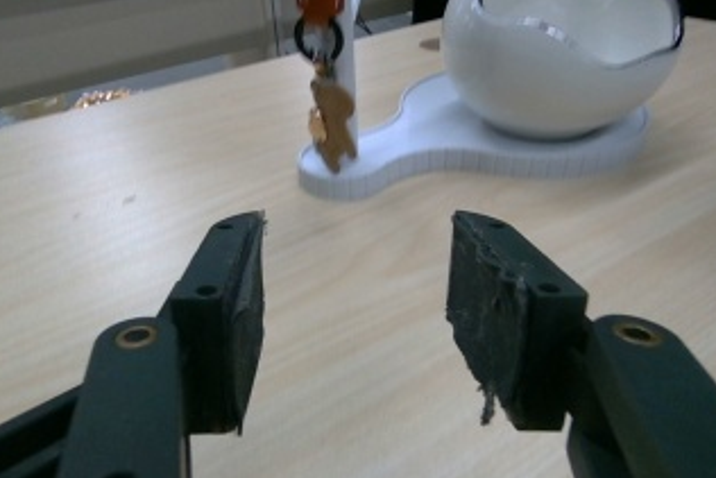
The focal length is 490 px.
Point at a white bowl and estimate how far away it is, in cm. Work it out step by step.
Pixel: (515, 50)
Edges: (443, 28), (674, 61)
Size in pixels = √((674 - 443)² + (61 - 28)²) = 233 px
Physical size ≈ 12.6 cm
Depth = focal length × physical size / size in pixels = 490 × 12.6 / 233 = 26.5 cm
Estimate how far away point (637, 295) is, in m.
0.217
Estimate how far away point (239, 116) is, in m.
0.413
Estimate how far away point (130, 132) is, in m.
0.404
